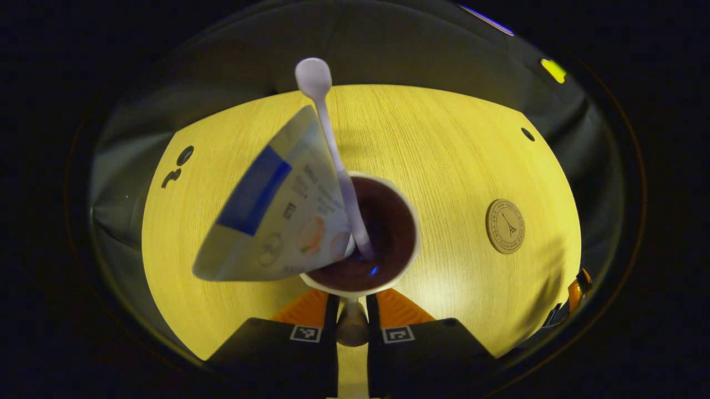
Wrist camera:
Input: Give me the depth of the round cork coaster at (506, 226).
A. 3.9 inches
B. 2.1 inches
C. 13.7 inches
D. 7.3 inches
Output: D
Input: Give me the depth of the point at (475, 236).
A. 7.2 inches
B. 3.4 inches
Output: A
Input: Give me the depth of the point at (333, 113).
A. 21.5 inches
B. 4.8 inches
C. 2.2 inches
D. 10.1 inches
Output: D
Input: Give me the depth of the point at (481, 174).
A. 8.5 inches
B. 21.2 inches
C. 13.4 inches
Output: A
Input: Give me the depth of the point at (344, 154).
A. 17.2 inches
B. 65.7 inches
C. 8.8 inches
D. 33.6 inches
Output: C
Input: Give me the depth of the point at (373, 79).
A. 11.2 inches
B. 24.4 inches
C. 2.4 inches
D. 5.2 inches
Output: A
